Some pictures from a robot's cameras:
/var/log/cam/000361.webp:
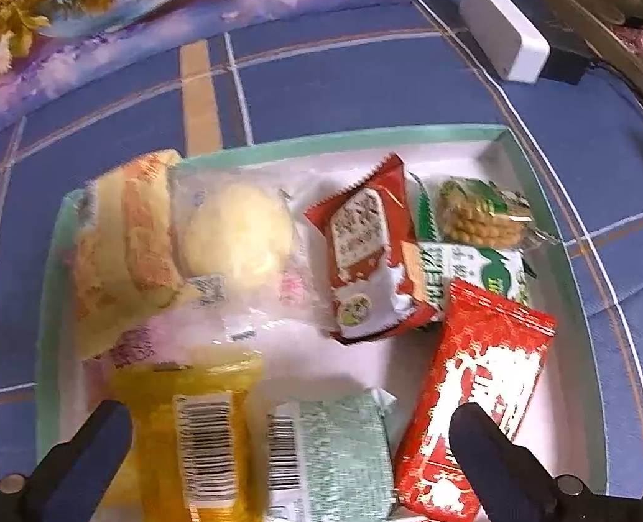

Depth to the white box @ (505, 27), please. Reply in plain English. About 24.6 centimetres.
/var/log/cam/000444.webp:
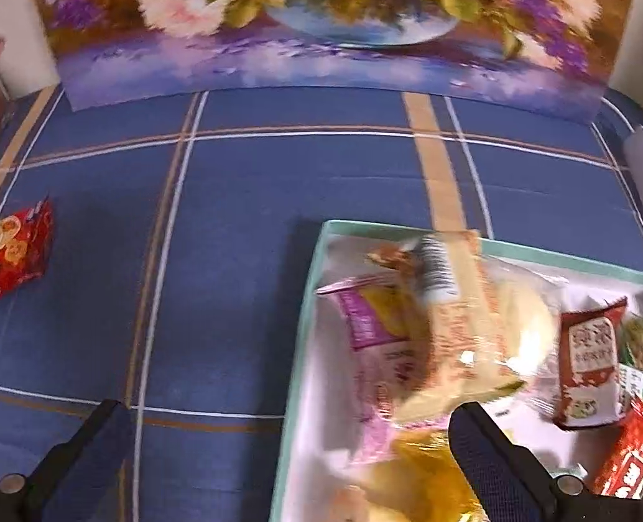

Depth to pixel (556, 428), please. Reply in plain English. It's about 19.8 centimetres away.
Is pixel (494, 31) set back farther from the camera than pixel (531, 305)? yep
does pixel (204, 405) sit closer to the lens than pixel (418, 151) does yep
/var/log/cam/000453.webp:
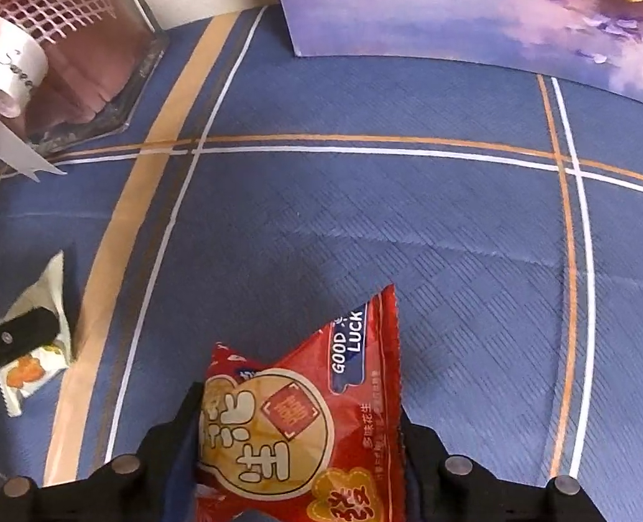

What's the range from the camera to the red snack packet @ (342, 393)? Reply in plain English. 9.3 centimetres from the camera.
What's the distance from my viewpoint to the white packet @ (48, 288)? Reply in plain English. Looks like 17.0 centimetres.
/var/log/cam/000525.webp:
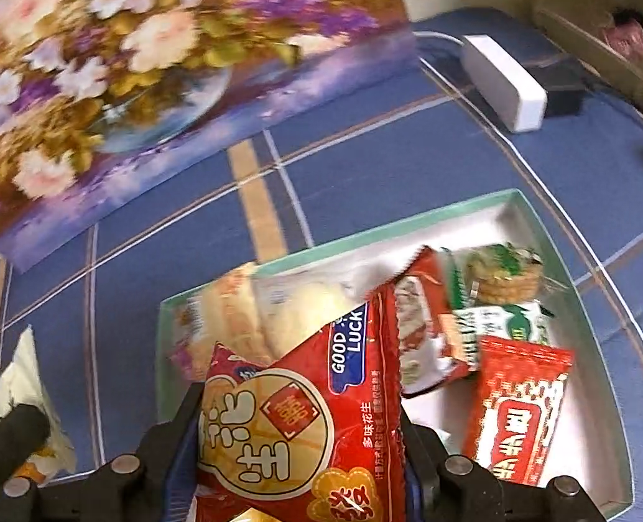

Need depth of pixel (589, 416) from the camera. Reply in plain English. About 18.9 centimetres.
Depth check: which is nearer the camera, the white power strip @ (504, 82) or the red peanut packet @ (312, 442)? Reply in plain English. The red peanut packet is nearer the lens.
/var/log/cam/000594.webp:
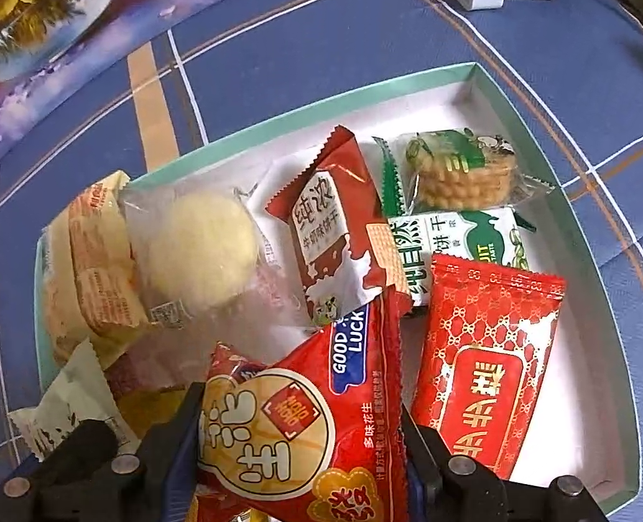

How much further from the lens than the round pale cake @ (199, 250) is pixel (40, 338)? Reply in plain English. It's 2.4 centimetres farther away.
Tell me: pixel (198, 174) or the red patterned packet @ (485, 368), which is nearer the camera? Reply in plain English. The red patterned packet @ (485, 368) is the nearer one.
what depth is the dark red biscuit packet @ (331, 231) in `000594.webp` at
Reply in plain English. Estimated at 15.3 centimetres.
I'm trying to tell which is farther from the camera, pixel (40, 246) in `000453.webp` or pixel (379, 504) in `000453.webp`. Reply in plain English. It would be pixel (40, 246) in `000453.webp`.
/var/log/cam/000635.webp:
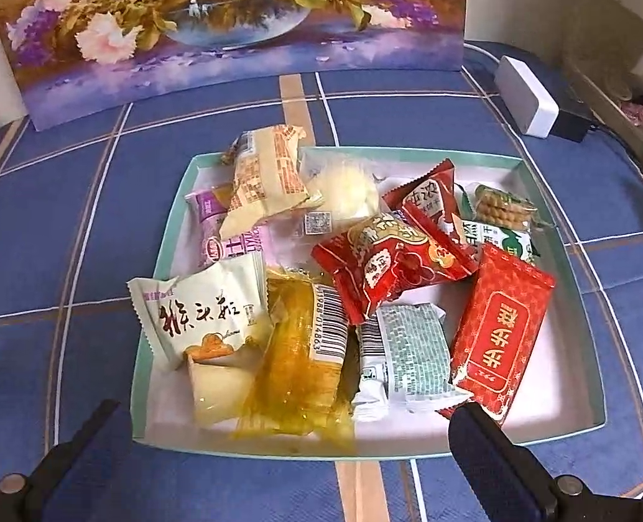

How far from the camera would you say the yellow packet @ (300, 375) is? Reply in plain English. Roughly 18.9 centimetres from the viewpoint.
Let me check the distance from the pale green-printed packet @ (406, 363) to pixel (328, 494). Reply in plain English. They're about 8.9 centimetres apart.
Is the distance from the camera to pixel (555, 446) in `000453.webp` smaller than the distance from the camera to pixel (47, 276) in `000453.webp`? yep
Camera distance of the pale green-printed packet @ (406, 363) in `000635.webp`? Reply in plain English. Somewhere near 19.5 centimetres.
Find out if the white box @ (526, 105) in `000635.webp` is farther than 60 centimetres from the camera nope
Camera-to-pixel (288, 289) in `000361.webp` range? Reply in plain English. About 19.3 centimetres.
